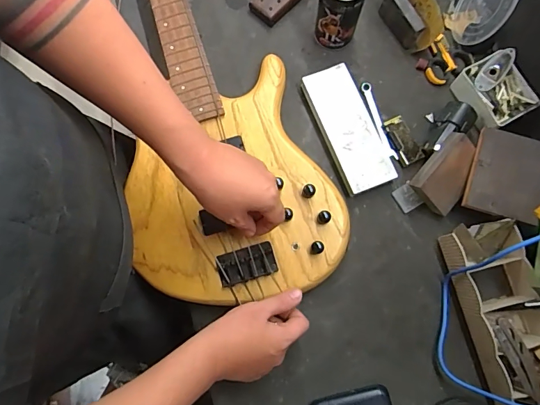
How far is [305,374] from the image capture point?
0.550m

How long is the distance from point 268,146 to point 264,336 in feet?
0.866

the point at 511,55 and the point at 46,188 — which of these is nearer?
the point at 46,188

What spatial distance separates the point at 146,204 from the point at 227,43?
11.89 inches

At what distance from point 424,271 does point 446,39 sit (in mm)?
373

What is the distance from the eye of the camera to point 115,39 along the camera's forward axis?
0.349 m

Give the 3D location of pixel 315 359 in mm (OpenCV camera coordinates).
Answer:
(63, 217, 553)

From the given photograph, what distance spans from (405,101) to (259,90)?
0.239 m

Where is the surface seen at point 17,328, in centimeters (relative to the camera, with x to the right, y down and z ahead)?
(-12.7, 6.3, 19.9)

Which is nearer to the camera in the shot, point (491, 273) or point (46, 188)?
point (46, 188)

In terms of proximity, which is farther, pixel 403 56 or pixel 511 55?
pixel 403 56

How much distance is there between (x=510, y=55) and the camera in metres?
0.586

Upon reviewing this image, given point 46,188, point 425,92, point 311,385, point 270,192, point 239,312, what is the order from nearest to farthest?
point 46,188 → point 270,192 → point 239,312 → point 311,385 → point 425,92

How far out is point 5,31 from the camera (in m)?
0.317

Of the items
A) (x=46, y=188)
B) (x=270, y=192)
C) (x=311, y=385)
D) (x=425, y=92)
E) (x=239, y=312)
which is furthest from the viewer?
(x=425, y=92)

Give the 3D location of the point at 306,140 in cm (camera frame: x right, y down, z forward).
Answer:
(5.8, -10.0, 63.4)

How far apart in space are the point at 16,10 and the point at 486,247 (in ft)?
1.938

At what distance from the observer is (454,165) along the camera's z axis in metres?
0.557

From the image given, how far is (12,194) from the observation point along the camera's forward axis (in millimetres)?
210

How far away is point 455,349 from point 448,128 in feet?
1.047

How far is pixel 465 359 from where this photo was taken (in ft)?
1.847

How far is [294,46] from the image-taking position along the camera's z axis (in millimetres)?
651

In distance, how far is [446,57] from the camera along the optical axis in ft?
2.080
